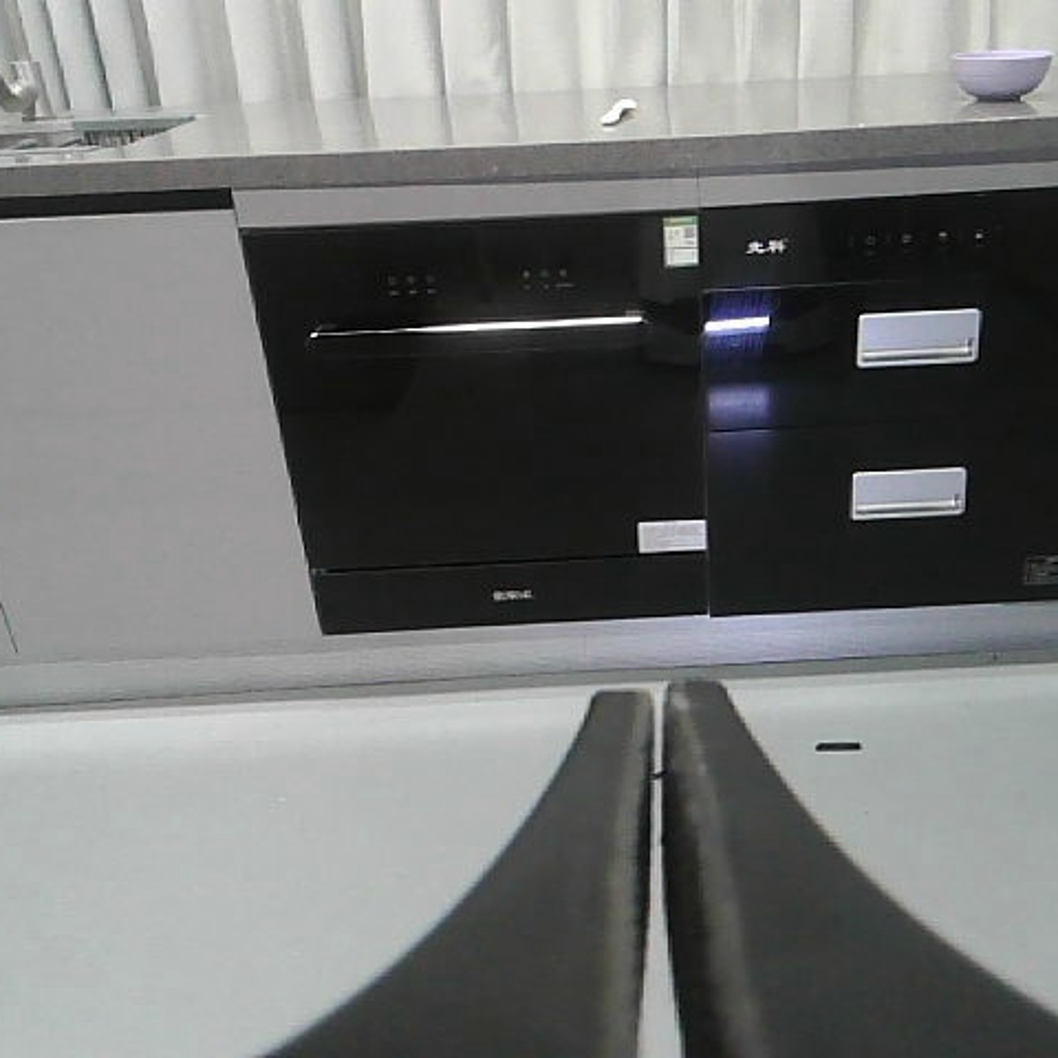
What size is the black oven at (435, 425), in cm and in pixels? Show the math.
Actual size ~ 57.1 cm
Opposite edges: (282, 432), (700, 413)
Size in pixels = sqrt((700 - 282)**2 + (432 - 413)**2) = 418 px
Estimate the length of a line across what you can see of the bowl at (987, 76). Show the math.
Actual size ~ 11.2 cm
Opposite edges: (955, 76), (1043, 76)
Size in pixels = 1043 - 955 = 88 px
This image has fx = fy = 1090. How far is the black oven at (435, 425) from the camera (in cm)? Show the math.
Depth = focal length * actual size / size in pixels = 1090 * 57.1 / 418 = 148.9 cm
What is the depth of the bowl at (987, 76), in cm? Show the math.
Depth = focal length * actual size / size in pixels = 1090 * 11.2 / 88 = 138.7 cm
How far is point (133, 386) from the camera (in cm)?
146.5
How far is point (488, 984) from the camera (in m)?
0.066
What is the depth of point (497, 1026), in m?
0.061
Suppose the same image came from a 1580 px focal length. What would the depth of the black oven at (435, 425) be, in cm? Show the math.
Depth = focal length * actual size / size in pixels = 1580 * 57.1 / 418 = 215.8 cm
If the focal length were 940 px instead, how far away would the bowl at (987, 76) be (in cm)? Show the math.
Depth = focal length * actual size / size in pixels = 940 * 11.2 / 88 = 119.6 cm
